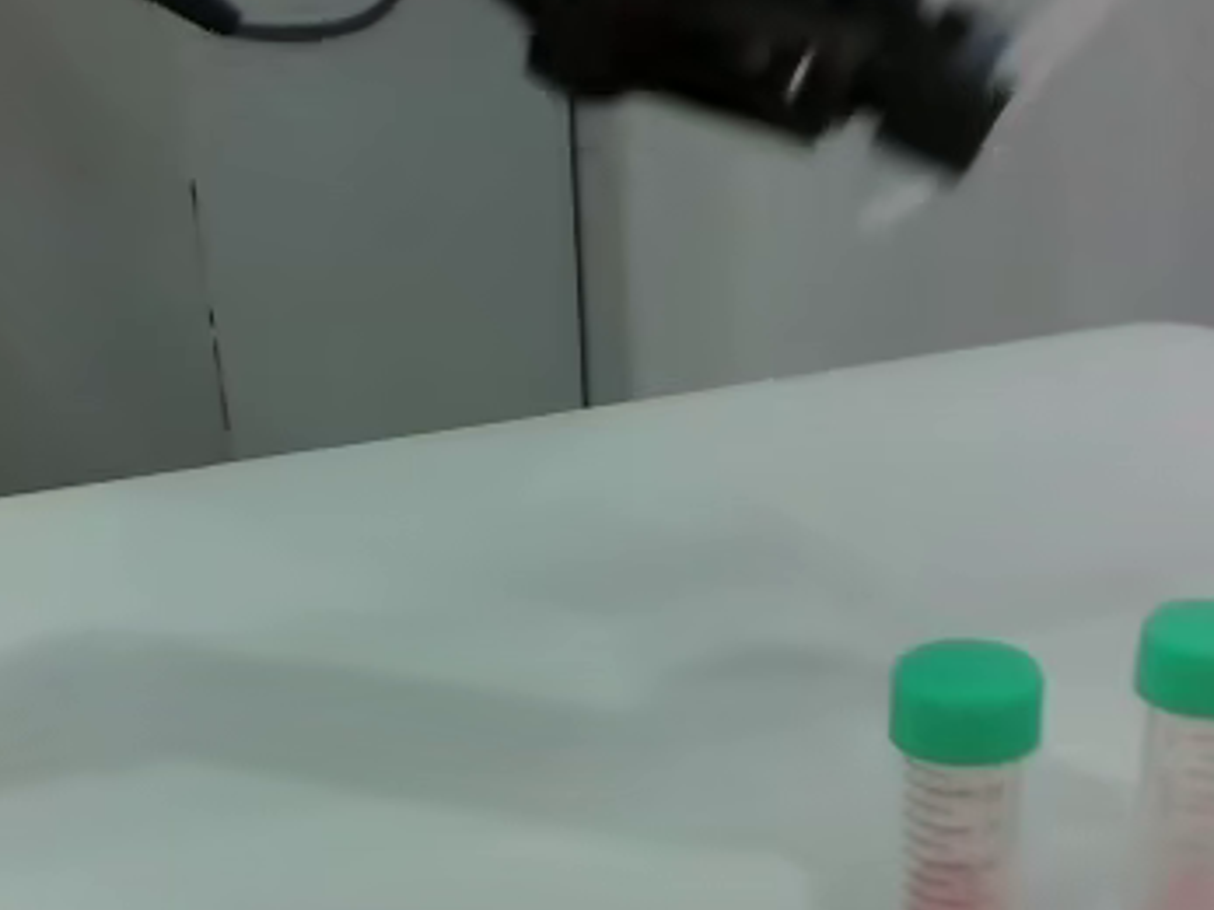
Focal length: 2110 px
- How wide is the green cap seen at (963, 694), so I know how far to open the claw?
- It's about 2.0 cm across.
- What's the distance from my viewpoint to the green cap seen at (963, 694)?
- 30.5 cm from the camera.
